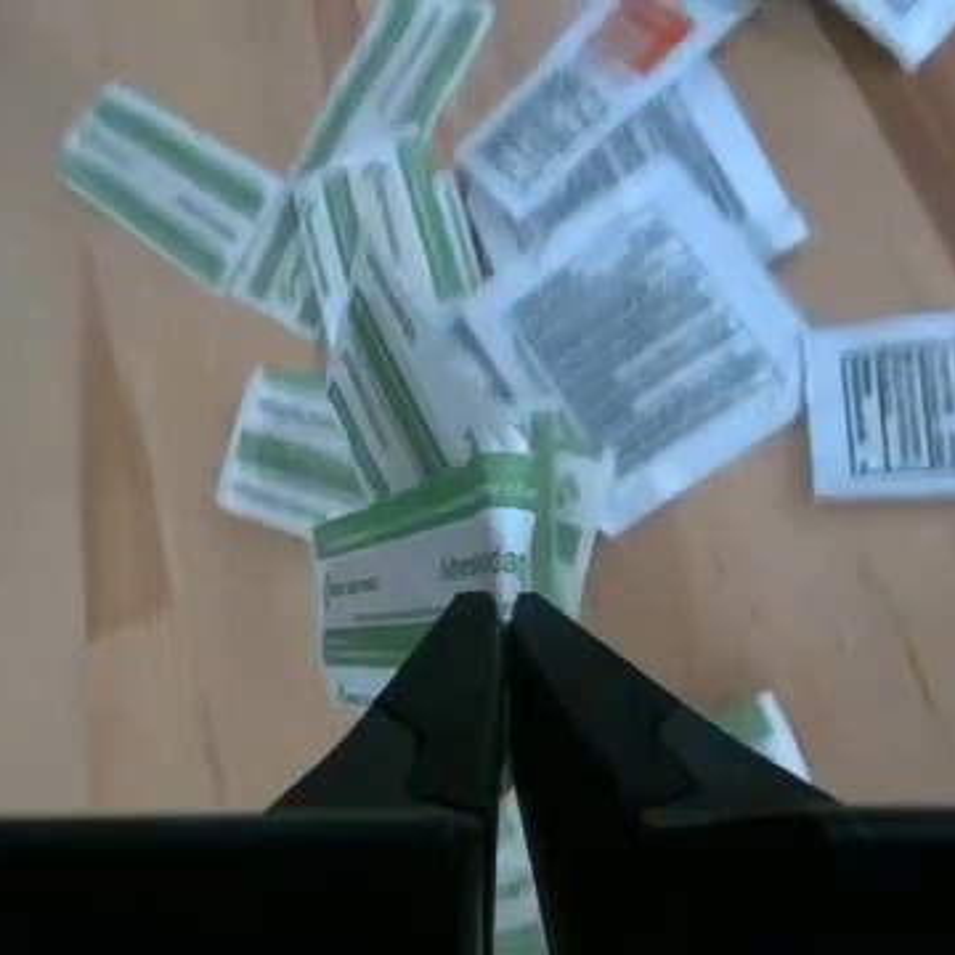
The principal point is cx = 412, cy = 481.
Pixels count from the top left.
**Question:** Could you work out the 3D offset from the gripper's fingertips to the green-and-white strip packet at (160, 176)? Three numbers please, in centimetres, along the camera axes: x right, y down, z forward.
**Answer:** (-8.7, -10.5, 13.7)

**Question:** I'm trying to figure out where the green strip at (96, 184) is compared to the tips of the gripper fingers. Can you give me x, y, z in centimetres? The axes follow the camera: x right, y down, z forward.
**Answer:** (-11.1, -10.7, 15.1)

